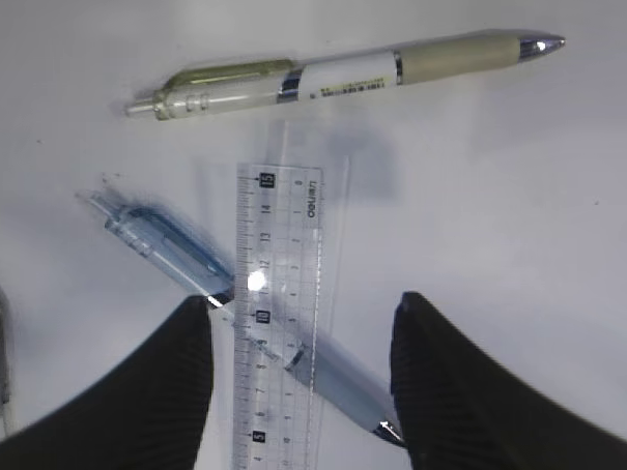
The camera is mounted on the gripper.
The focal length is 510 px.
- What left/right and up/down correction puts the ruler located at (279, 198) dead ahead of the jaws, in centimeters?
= left by 0.5, up by 0.4
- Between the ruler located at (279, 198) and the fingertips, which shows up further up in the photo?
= the ruler located at (279, 198)
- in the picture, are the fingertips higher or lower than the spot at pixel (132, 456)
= higher
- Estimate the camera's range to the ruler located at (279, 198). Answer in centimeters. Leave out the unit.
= 16.9
